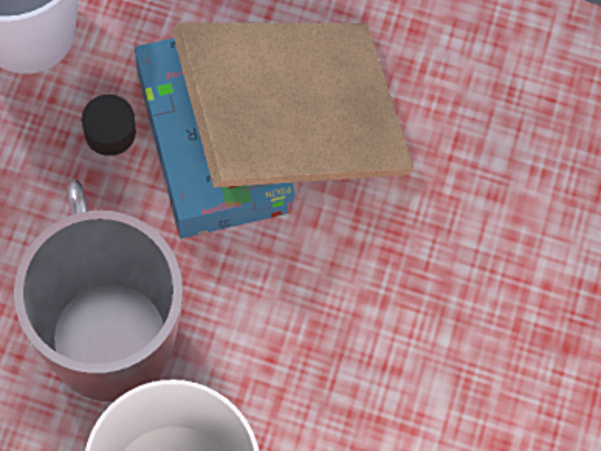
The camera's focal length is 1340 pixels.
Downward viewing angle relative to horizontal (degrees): 71°
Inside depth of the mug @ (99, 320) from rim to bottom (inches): 4.3 in
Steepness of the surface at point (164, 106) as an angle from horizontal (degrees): 0°
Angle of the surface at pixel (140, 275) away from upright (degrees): 4°
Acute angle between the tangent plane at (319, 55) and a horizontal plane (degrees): 26°
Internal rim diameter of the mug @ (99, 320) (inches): 3.2 in
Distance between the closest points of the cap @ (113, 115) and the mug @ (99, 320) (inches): 2.1 in
